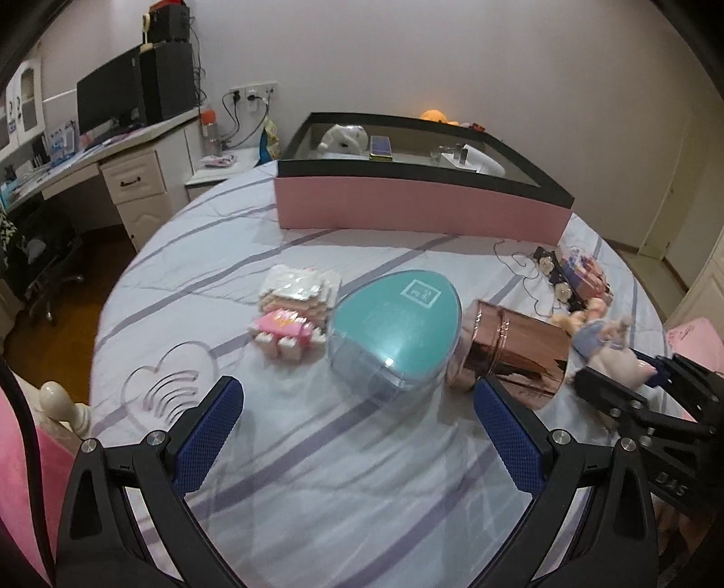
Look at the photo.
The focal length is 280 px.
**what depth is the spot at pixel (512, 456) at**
The depth is 6.8 cm.

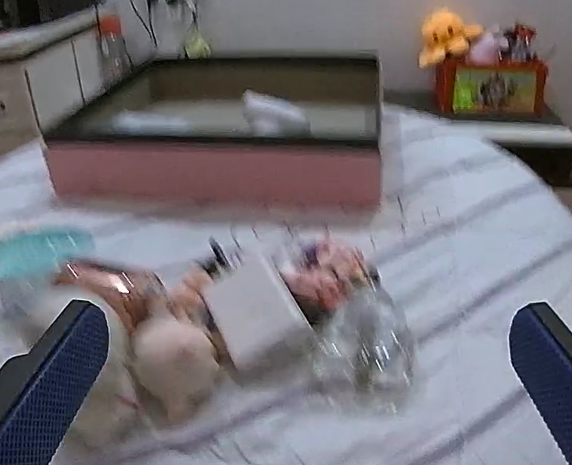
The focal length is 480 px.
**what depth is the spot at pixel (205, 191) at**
The depth is 35.4 cm.

